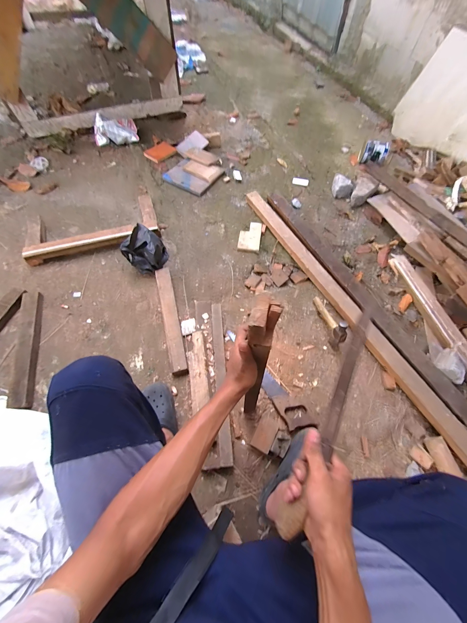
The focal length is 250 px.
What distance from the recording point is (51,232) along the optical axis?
1209 mm

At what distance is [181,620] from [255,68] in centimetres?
286.7

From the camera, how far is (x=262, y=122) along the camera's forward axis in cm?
166.4

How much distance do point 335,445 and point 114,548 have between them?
2.341ft

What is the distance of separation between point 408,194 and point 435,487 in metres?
1.19

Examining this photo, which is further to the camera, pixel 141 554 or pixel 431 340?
pixel 431 340

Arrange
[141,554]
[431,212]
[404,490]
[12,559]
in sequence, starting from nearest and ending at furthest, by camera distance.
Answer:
[141,554], [404,490], [12,559], [431,212]

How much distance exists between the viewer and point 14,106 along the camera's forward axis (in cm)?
139.8

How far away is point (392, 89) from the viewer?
160.7 centimetres

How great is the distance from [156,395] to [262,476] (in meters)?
0.41

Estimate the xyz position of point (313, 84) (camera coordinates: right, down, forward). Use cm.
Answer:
(59.4, -168.5, 183.7)

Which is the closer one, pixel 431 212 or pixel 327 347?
pixel 327 347

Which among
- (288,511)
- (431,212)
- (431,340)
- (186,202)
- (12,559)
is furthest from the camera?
(186,202)

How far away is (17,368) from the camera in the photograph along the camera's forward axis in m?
0.88

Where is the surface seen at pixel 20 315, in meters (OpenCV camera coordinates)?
(-0.850, 0.017, 0.990)

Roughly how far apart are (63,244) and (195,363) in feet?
2.83

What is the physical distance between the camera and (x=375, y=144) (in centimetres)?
133.8

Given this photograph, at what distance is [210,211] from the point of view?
128.2cm

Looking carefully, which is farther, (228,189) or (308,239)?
(228,189)

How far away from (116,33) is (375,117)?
1.58 metres

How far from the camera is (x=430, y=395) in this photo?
31.52 inches

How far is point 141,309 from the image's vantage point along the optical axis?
1023 millimetres

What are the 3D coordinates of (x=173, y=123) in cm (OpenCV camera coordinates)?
(-40.4, -126.5, 166.8)
